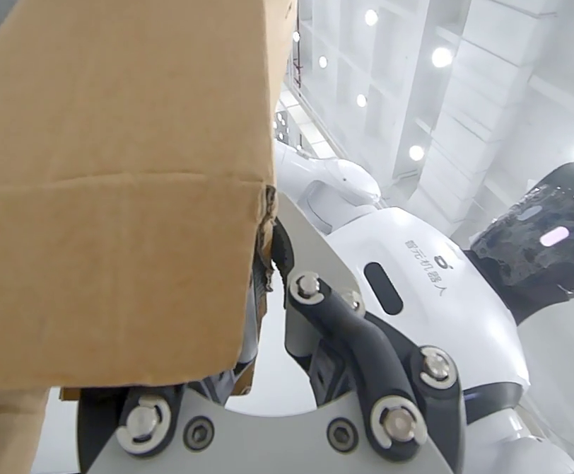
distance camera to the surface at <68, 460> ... 36 cm
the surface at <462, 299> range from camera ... 40 cm
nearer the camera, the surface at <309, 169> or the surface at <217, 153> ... the surface at <217, 153>
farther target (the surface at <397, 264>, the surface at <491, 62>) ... the surface at <491, 62>
